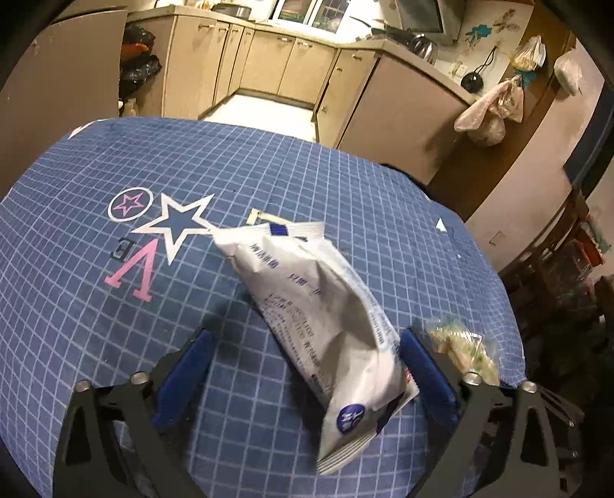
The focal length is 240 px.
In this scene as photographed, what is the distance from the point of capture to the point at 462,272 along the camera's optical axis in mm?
331

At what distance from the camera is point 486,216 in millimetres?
787

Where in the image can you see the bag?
(464, 349)

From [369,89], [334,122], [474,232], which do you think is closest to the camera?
[369,89]

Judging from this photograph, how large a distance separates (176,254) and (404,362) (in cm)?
15.2

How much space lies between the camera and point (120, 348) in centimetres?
9.6

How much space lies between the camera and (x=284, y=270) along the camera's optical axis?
116 mm

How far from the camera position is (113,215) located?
0.141 m

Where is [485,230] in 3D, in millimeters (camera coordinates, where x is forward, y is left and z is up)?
(852, -826, 142)

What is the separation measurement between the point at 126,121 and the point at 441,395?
0.441 m

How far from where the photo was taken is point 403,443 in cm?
11.0

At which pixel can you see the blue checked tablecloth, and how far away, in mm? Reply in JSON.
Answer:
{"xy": [115, 307], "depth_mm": 107}

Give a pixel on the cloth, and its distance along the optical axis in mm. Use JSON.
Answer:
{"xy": [177, 222], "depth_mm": 158}

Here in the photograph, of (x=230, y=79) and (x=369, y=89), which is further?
(x=230, y=79)

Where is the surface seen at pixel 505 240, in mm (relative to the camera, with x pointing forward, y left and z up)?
(902, -1039, 107)

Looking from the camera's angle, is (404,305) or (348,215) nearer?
(404,305)

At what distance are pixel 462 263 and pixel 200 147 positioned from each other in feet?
1.413

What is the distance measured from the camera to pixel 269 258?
4.61 inches

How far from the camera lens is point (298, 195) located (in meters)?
0.220

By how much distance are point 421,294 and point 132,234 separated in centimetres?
24.4
